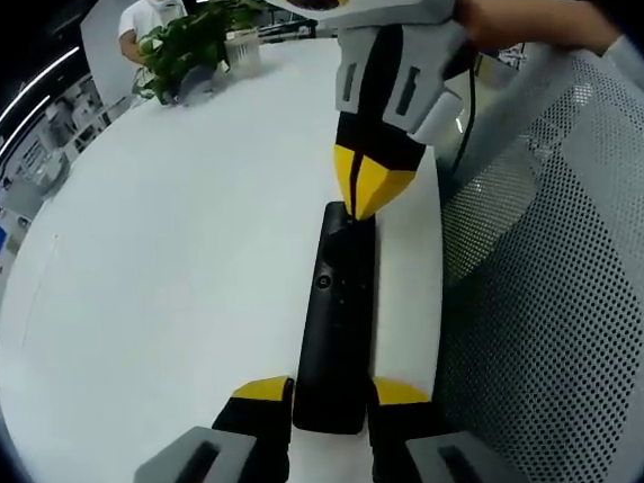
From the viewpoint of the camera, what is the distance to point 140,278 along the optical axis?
16.9cm

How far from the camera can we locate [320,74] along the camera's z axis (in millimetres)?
426

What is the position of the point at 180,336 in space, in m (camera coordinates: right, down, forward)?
(-0.103, 0.066, 0.140)

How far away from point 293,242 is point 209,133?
249 millimetres

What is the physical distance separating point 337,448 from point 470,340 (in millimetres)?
108

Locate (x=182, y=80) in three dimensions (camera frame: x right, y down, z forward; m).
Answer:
(-0.306, -0.358, 0.365)

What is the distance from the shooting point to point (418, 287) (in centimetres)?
15.1

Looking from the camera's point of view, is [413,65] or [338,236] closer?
[413,65]

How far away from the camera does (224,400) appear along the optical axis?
4.55 inches

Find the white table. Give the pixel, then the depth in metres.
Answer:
(173,275), 0.169 metres

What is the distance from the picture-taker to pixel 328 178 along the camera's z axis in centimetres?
21.7

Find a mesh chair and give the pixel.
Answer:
[556,309]

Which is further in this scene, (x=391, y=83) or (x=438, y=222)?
(x=438, y=222)

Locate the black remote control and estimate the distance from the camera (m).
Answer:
[334,331], 0.130 m

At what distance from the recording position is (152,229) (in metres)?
0.201

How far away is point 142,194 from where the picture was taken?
0.237m

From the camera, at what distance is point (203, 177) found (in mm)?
237

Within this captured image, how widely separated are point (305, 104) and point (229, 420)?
0.380 m

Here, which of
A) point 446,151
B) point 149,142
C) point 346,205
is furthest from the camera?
point 149,142

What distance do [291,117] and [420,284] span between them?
274 millimetres
